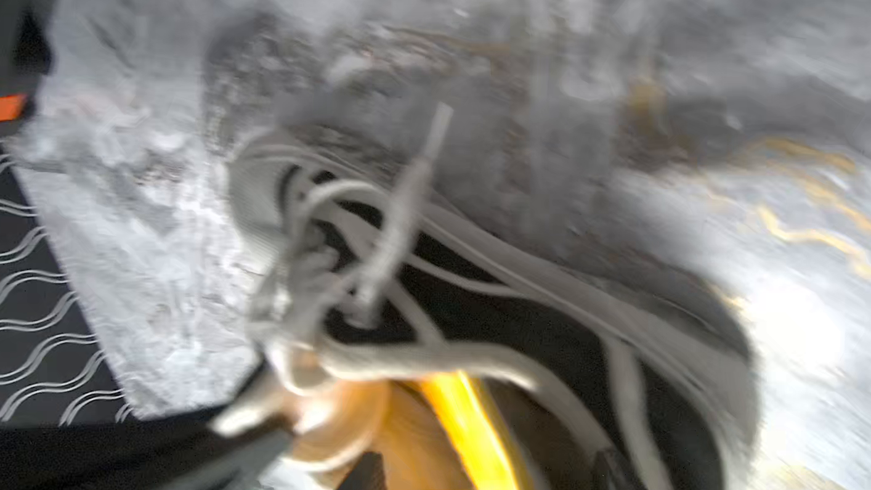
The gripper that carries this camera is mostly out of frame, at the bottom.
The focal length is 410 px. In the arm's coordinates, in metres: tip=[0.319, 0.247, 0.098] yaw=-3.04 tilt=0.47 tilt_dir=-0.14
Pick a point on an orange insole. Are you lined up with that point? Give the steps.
Orange insole: pixel (475, 428)
Where the gripper would land: (591, 298)
Gap right in the picture: about -0.017 m
Gap up in the picture: about -0.012 m
Picture right, in the arm's axes = (cos(yaw), sin(yaw)) = (cos(-3.04), sin(-3.04)) = (-0.995, -0.101)
Picture up, in the arm's axes = (-sin(yaw), cos(yaw)) = (0.101, -0.995)
Move = gap right * picture right + gap up * picture up = -0.017 * (-0.995, -0.101) + (-0.012) * (0.101, -0.995) = (0.016, 0.014) m
Target = tip + move = (0.319, 0.247) + (0.016, 0.014) = (0.335, 0.261) m
Distance to move = sqrt(0.016^2 + 0.014^2) = 0.021 m
Lined up (within 0.02 m)? 0.021 >= 0.02, so no
